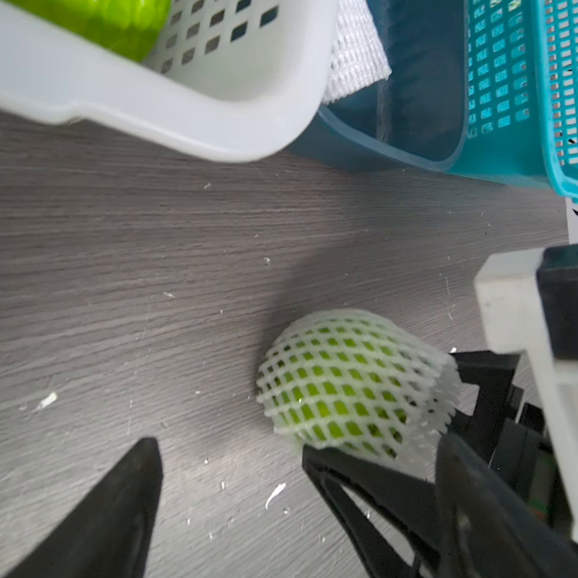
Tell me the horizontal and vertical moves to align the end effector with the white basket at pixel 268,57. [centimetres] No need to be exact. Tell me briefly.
1cm to the left and 8cm up in the tool frame.
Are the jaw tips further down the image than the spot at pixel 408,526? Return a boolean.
False.
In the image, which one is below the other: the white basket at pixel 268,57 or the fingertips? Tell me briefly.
In the image, the fingertips are below the white basket at pixel 268,57.
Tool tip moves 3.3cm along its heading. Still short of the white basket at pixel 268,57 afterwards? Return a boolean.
true
